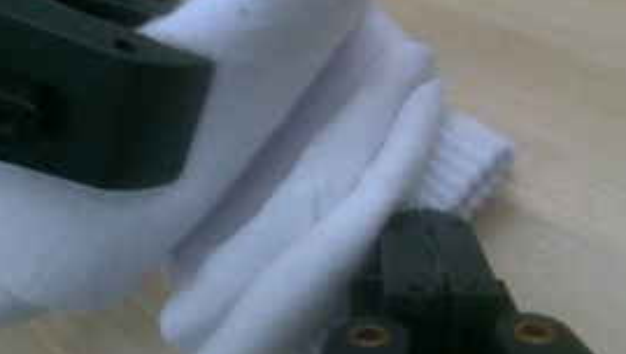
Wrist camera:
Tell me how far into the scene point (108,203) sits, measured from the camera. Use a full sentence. Relative to the camera, point (108,203) sits at a depth of 3.3 inches.
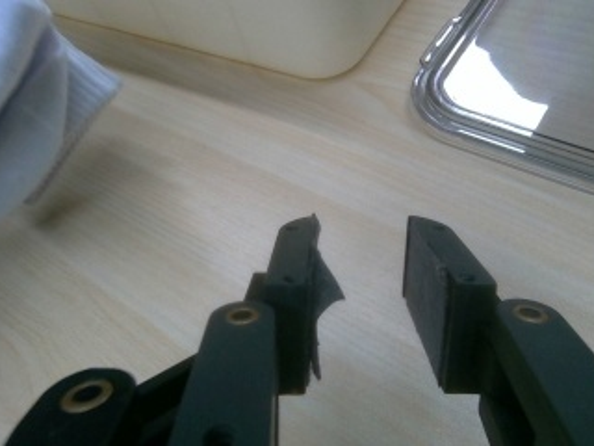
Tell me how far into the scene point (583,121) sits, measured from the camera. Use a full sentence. Relative to the camera, point (583,121) sits at a depth of 6.5 inches.
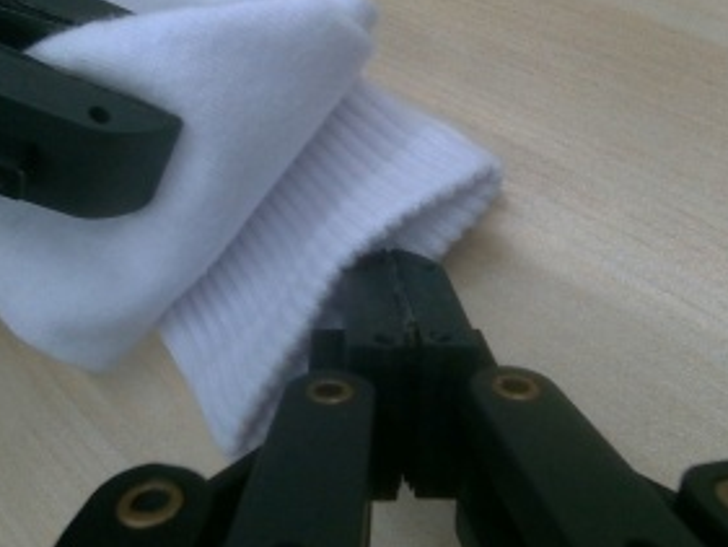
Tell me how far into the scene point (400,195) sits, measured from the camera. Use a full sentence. Relative to the camera, point (400,195) sits at a depth of 3.6 inches.
